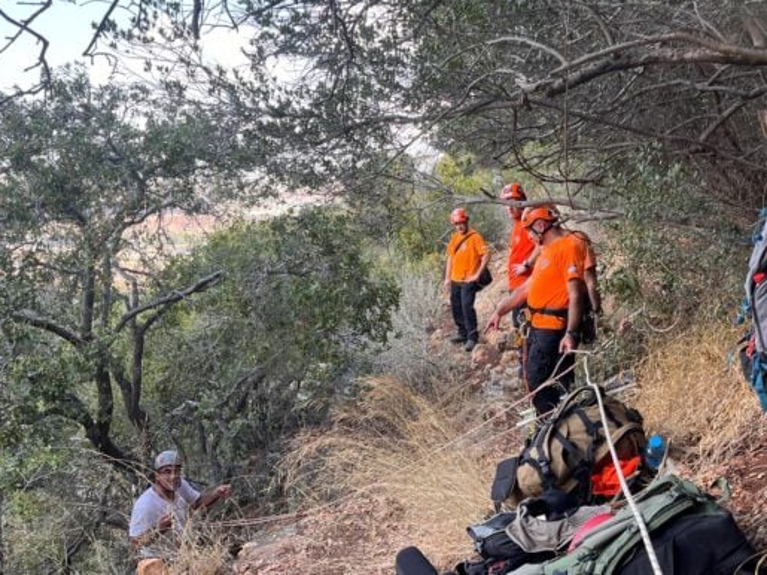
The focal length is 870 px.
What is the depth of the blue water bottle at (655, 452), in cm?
419.9
